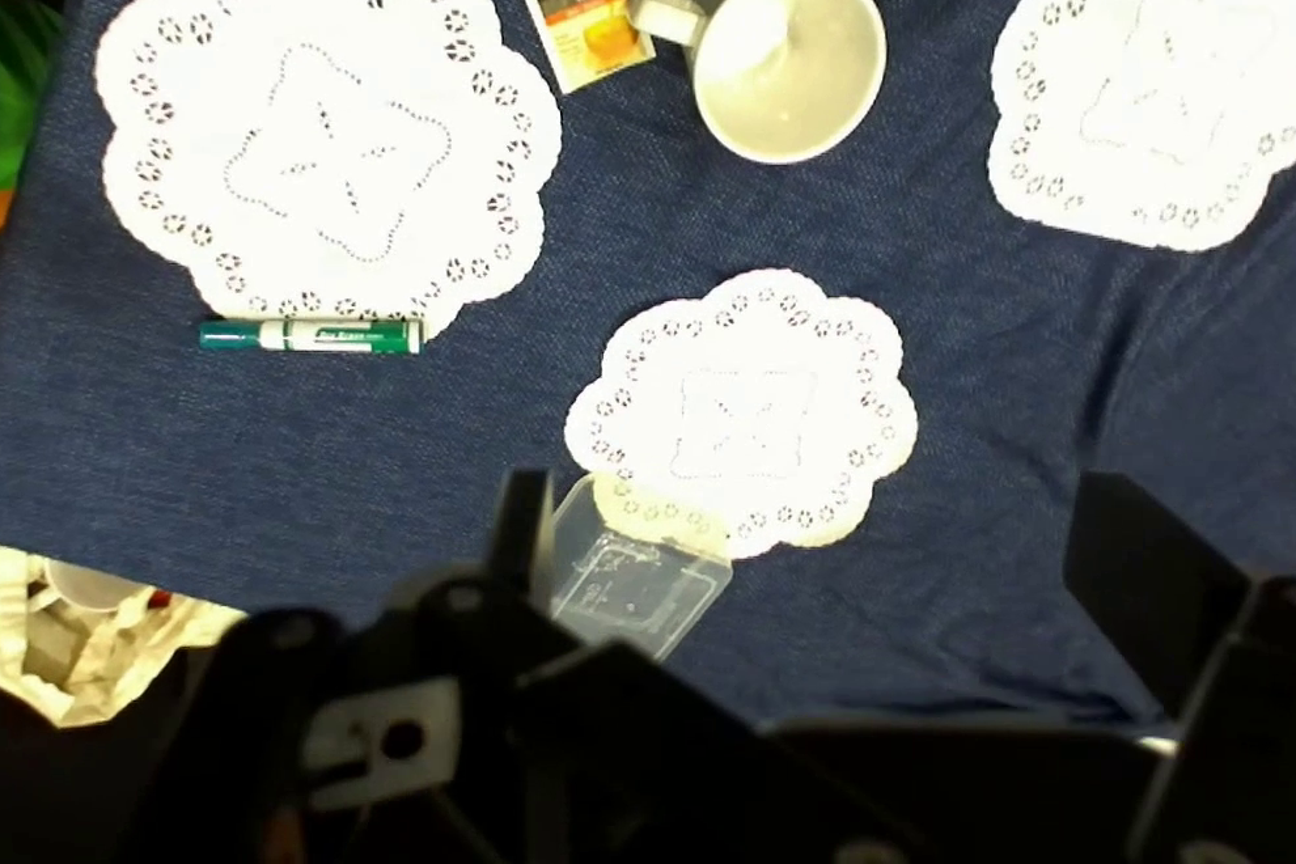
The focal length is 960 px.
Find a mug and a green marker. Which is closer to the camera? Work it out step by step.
Mug: pixel (779, 30), depth ~ 52.0 cm
Green marker: pixel (227, 335), depth ~ 58.0 cm
Comparison: 52.0 < 58.0
Closer: mug
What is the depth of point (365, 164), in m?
0.545
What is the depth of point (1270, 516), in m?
0.868
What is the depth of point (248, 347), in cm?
59.9
